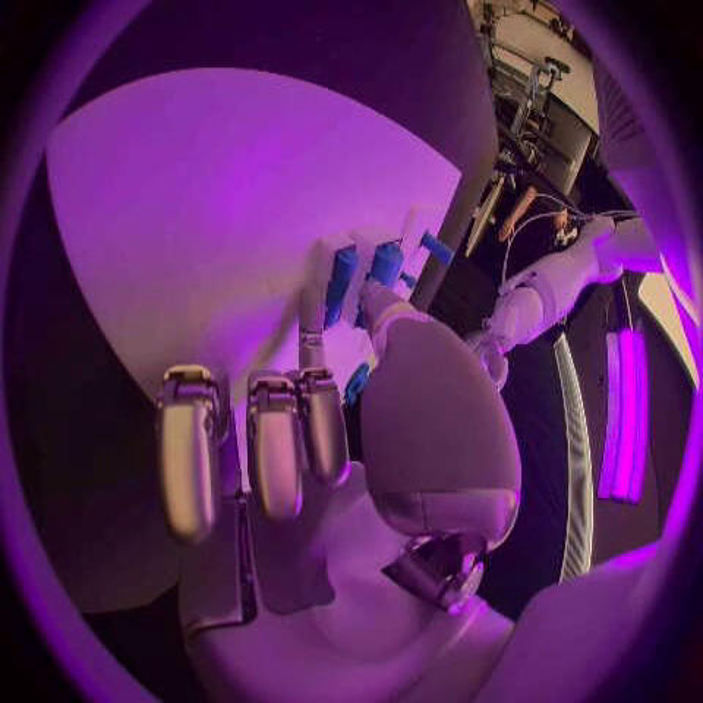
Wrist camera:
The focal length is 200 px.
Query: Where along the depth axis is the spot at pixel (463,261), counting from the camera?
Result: 173.5 centimeters.
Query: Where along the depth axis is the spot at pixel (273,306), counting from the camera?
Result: 11.1 centimeters.
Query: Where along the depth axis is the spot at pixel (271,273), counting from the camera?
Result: 9.7 centimeters.
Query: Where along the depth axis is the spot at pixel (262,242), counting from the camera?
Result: 8.3 centimeters.
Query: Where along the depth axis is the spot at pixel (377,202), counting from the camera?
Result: 13.0 centimeters.
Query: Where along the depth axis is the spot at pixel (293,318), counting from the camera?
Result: 13.3 centimeters.
